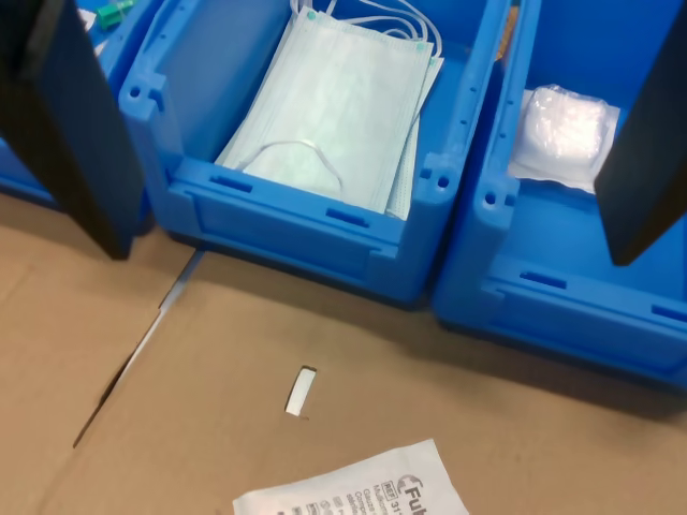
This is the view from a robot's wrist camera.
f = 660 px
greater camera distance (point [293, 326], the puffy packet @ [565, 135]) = puffy packet @ [565, 135]
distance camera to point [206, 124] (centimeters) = 36.3
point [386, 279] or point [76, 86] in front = point [76, 86]
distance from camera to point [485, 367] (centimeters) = 34.4
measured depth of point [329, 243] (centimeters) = 32.5
